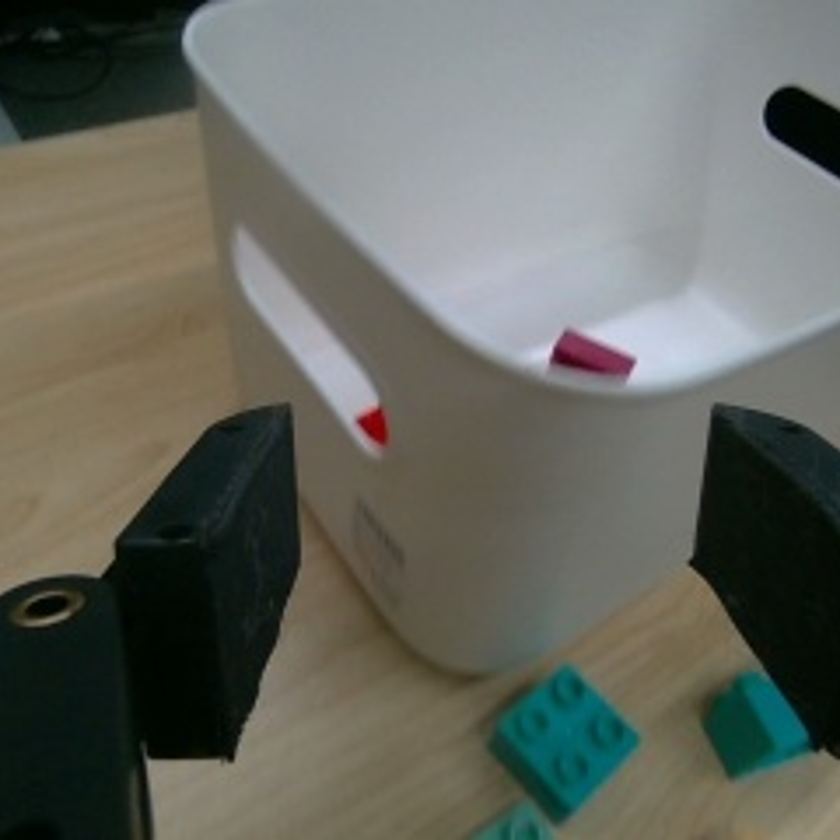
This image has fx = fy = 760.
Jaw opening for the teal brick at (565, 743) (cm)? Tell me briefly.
Looks like 3.5 centimetres.
